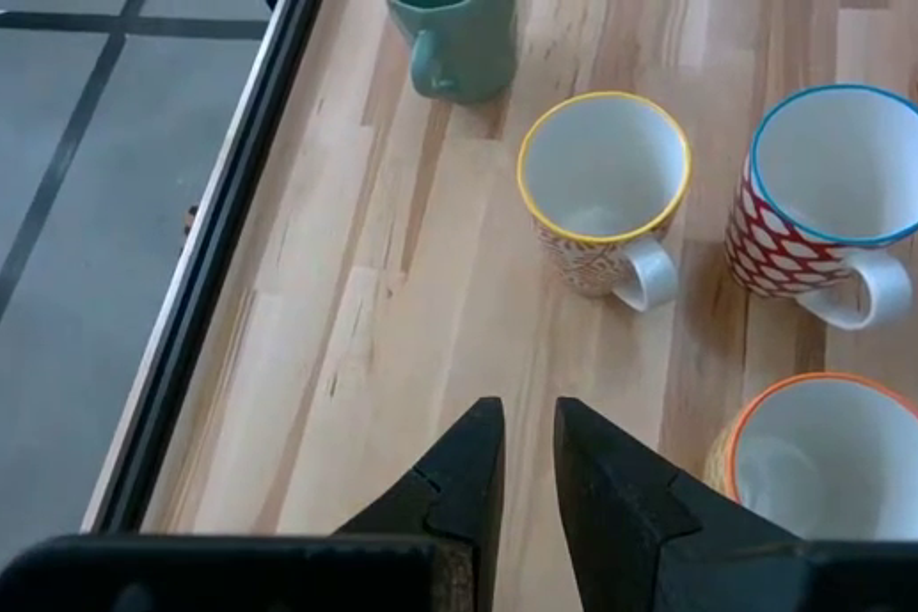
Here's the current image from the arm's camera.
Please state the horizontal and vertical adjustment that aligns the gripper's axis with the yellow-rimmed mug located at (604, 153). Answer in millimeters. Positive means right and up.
(57, 36)

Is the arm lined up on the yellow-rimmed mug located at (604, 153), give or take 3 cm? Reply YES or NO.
NO.

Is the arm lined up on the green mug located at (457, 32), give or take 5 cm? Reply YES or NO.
NO.

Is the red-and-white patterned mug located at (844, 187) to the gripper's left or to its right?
right

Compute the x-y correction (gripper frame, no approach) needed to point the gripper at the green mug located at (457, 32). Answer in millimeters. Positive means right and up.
(-28, 105)

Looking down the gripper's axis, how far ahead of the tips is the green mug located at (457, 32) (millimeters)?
304

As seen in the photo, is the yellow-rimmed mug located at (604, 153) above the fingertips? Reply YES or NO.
YES.

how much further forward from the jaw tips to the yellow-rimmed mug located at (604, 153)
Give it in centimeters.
24.2

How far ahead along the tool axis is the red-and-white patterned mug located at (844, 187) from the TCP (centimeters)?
21.2

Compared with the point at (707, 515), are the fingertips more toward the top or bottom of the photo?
Top.

